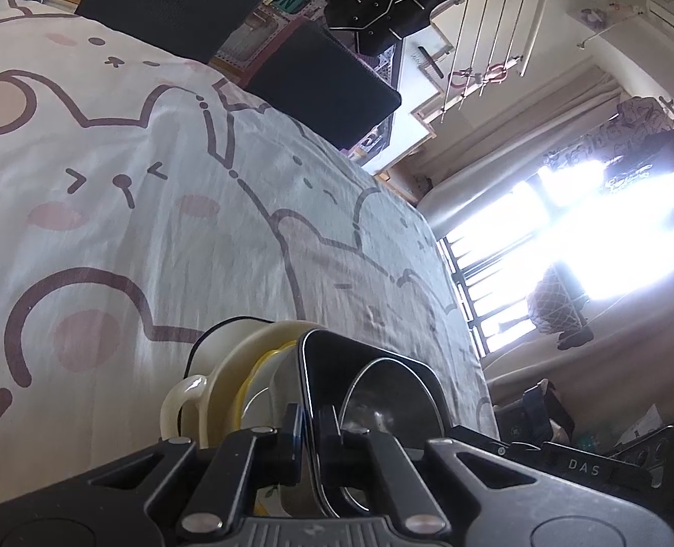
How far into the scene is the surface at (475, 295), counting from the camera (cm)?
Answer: ~287.5 cm
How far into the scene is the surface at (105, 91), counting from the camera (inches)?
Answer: ~12.9 in
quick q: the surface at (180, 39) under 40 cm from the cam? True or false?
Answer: false
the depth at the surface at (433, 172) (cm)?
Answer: ~321.9 cm
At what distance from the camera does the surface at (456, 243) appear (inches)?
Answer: ~124.0 in
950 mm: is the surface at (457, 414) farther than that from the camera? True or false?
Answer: false
